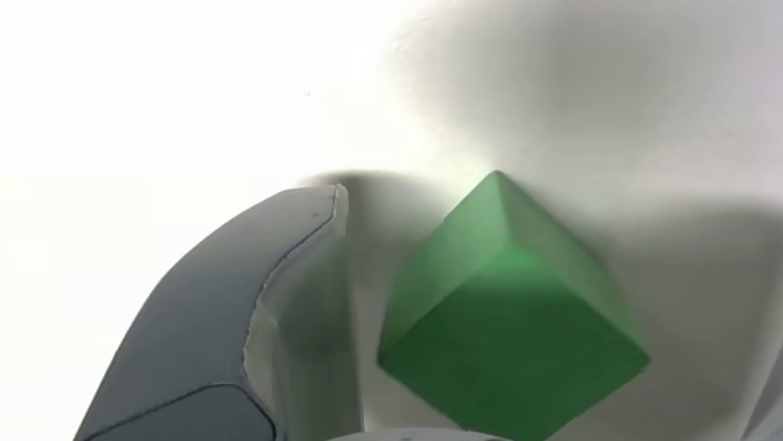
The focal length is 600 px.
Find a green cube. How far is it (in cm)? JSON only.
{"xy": [513, 315], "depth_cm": 11.1}
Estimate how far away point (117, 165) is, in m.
0.161
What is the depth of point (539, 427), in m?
0.121
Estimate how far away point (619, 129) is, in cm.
13.6
